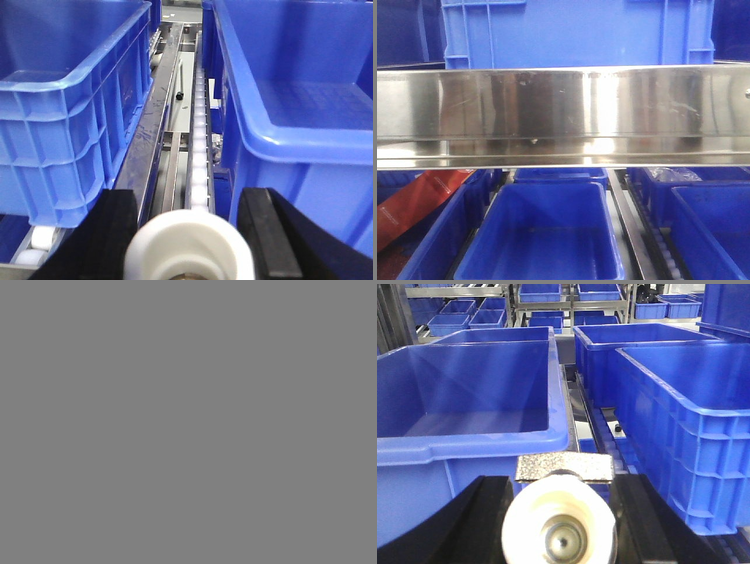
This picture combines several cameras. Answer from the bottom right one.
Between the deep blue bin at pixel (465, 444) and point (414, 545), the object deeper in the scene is the deep blue bin at pixel (465, 444).
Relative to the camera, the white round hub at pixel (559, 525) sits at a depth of 9.3 cm.
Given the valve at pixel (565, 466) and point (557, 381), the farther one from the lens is point (557, 381).
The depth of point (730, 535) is 34.7 cm.
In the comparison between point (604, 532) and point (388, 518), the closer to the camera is point (604, 532).
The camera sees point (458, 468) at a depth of 25.8 cm.
